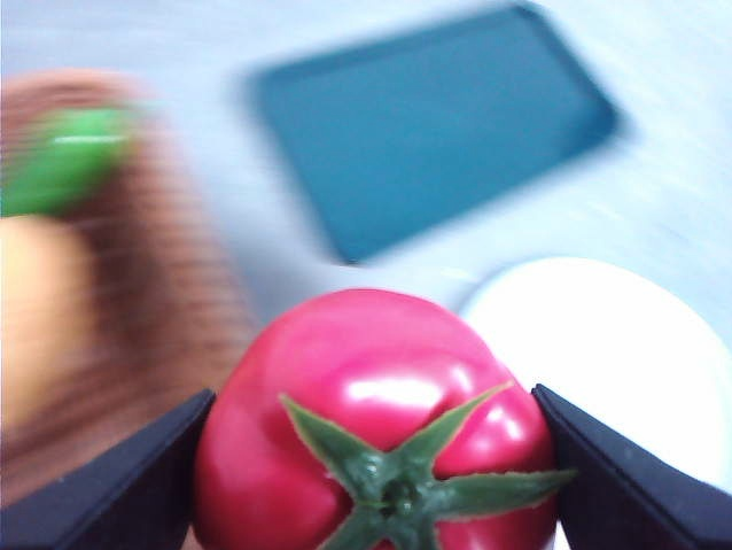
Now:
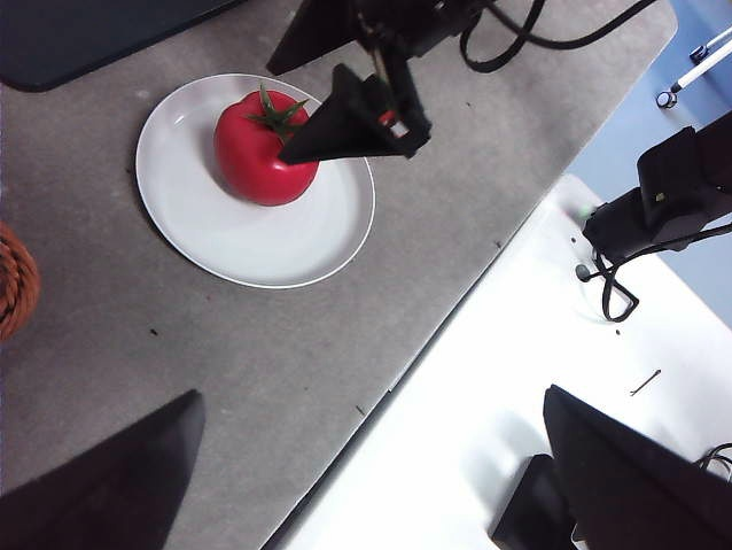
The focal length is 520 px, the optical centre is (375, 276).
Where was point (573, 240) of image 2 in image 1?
out of view
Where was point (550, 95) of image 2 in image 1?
out of view
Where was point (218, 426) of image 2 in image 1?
out of view
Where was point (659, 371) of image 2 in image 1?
out of view
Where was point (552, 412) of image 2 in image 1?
on the gripper
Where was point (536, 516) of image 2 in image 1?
out of view
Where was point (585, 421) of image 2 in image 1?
on the gripper
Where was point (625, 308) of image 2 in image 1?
out of view
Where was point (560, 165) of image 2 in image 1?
out of view
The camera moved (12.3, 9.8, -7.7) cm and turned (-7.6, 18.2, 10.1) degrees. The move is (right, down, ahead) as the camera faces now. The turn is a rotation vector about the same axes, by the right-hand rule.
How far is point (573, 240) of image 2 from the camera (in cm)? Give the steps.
Same point in image 1: out of view, so can't triangulate
Depth ≈ 56.0 cm
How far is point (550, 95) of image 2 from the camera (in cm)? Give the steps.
Same point in image 1: out of view, so can't triangulate
Depth ≈ 62.5 cm
